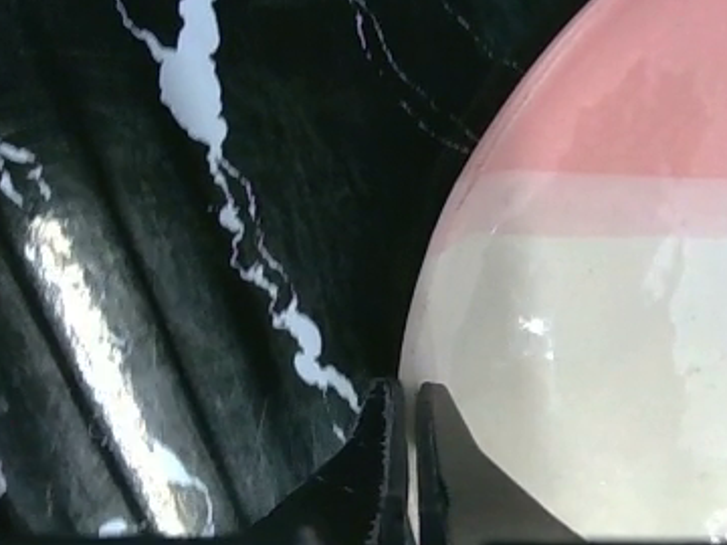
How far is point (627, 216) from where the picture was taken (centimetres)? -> 15.2 cm
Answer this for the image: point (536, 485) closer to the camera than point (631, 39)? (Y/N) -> N
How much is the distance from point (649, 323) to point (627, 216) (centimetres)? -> 2.3 cm
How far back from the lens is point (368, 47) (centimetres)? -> 14.7 cm
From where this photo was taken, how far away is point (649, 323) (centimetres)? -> 15.8 cm
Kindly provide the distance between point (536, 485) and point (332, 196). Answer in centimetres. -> 7.5 cm
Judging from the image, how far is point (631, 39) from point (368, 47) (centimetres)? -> 4.8 cm
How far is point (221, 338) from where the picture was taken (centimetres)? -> 16.1 cm
